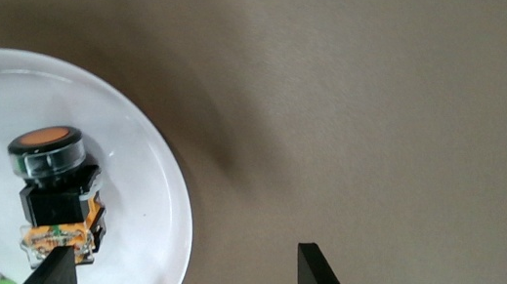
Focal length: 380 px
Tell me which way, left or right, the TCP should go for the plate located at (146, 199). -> Left.
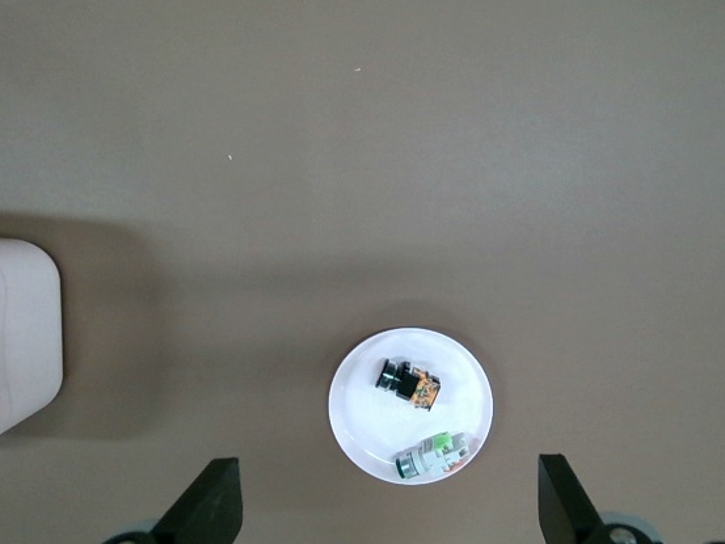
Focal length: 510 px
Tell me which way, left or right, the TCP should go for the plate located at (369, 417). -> Left.
